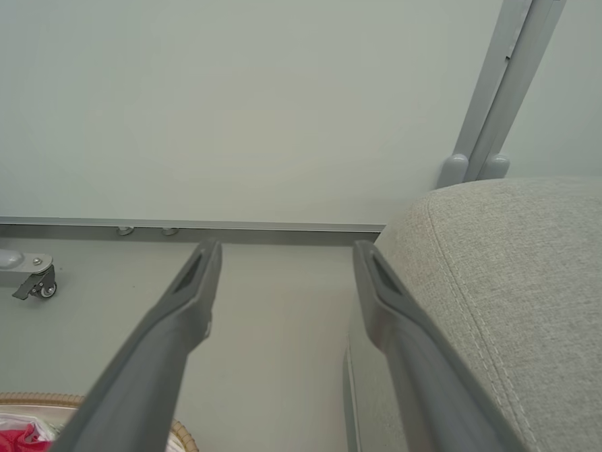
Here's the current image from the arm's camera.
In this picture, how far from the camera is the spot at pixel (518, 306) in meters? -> 0.207 m.
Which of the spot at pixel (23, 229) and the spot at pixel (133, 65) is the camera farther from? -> The spot at pixel (23, 229).
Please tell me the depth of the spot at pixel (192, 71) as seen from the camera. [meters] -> 0.476 m.
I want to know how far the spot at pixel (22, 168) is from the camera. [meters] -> 0.569 m.
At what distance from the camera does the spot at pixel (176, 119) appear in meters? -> 0.521 m.
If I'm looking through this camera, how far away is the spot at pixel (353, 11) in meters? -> 0.437 m.
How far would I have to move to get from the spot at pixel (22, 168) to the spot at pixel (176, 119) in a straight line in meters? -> 0.331 m.
